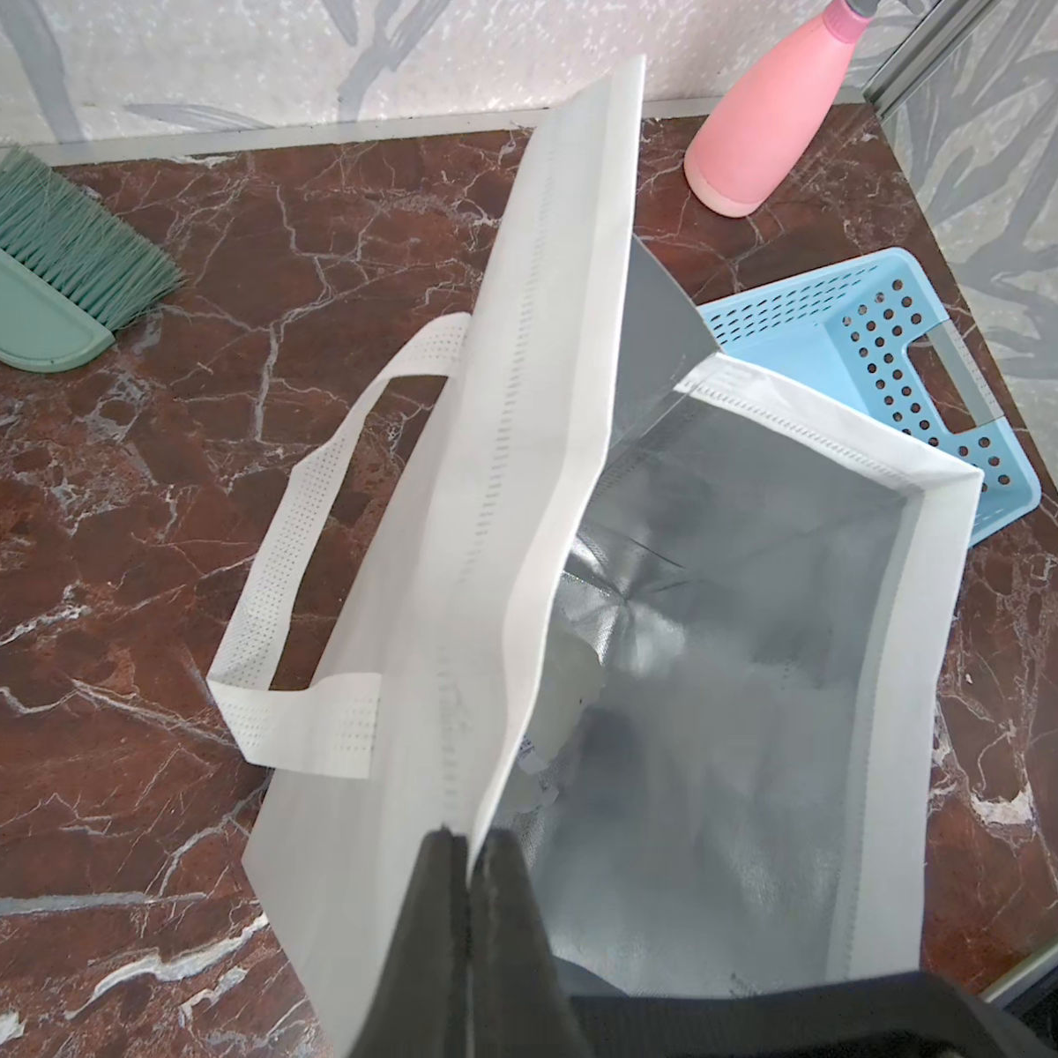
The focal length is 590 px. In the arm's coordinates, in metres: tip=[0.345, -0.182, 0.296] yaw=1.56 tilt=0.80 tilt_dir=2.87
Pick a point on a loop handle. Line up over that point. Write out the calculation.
Loop handle: pixel (286, 588)
Where the gripper would land: (351, 757)
Error right in the picture ≈ -0.045 m
Error up in the picture ≈ 0.095 m
Picture right, in the arm's axes = (cos(yaw), sin(yaw)) = (cos(1.56), sin(1.56)) = (0.011, 1.000)
Picture up, in the arm's axes = (-sin(yaw), cos(yaw)) = (-1.000, 0.011)
Move = error right × picture right + error up × picture up = -0.045 × (0.011, 1.000) + 0.095 × (-1.000, 0.011) = (-0.095, -0.044) m
Target = tip + move = (0.345, -0.182) + (-0.095, -0.044) = (0.250, -0.226) m
Distance to move = √((-0.095)² + (-0.044)²) = 0.105 m
Lined up before the move (within 0.02 m)? 0.105 ≥ 0.02, so no
